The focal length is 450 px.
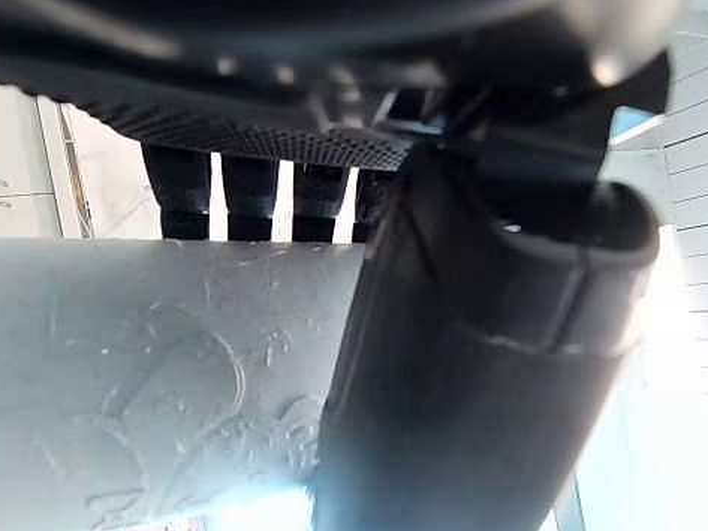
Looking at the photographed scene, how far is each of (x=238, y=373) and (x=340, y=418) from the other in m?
0.028

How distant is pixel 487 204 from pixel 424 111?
1.3 cm

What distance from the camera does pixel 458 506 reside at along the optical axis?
2.30 inches

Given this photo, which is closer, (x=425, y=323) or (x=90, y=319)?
(x=425, y=323)

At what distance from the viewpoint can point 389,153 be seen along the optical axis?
83 millimetres

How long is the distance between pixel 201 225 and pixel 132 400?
58 mm

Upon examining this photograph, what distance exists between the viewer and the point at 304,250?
101 mm

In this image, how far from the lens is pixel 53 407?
71 mm

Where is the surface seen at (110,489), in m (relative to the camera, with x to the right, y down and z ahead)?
(-0.040, 0.037, 0.073)

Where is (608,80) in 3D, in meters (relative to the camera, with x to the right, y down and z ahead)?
(0.027, -0.020, 0.050)

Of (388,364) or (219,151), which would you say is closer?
(388,364)

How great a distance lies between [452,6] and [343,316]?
6.4 cm

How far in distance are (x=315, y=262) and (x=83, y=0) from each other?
0.065m

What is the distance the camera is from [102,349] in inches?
3.05

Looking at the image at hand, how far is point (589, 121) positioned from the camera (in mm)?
50

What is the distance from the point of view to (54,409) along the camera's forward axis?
0.071m

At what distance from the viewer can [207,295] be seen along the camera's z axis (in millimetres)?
87

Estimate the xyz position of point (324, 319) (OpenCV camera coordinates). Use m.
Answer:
(-0.006, 0.011, 0.093)

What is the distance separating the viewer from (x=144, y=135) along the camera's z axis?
0.077 m

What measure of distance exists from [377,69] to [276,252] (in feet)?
0.190
